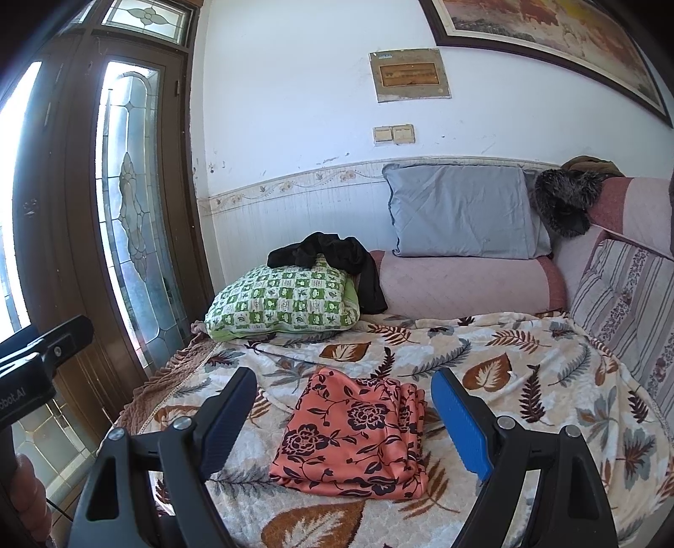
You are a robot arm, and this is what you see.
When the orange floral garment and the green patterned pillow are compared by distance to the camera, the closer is the orange floral garment.
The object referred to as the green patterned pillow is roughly 50.0 cm long.
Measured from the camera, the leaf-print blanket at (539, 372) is 48.9 cm away.
